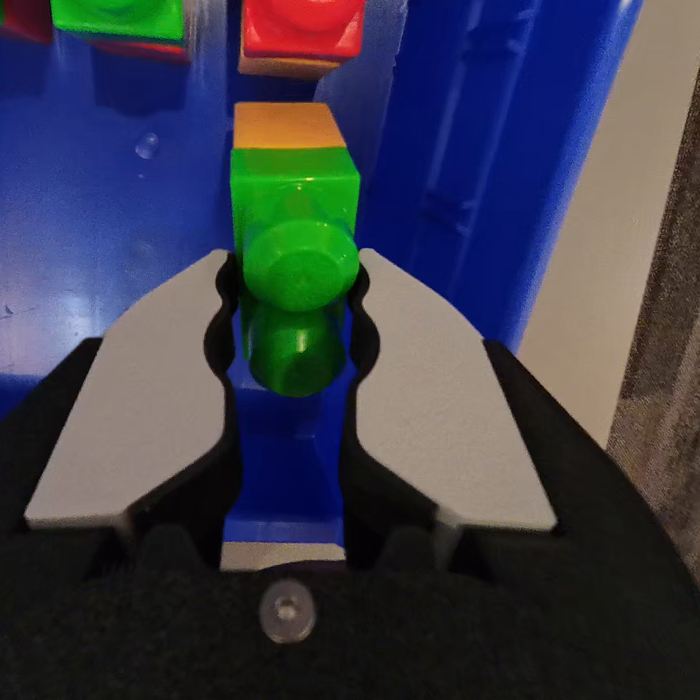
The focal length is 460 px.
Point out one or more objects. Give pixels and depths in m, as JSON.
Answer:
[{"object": "green two-stud block", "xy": [294, 210], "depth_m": 0.100}, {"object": "orange block", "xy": [284, 125], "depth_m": 0.126}]

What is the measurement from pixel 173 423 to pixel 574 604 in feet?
0.19

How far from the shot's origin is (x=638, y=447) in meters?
1.42

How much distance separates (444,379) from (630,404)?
4.701ft

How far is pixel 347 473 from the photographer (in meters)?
0.08

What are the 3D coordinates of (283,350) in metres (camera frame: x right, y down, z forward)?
(-0.018, -0.001, 0.115)

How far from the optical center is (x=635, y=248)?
24.4 centimetres

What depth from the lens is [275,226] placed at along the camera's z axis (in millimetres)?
98

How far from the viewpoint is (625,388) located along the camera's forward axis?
1307mm

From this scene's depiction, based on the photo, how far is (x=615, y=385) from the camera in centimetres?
28.3

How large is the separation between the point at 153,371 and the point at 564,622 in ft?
0.23

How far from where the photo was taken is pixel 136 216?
17.3cm

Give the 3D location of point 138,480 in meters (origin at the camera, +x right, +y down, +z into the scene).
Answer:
(-0.031, 0.018, 0.066)

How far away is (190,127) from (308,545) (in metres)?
0.23

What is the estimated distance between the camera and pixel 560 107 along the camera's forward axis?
102 mm
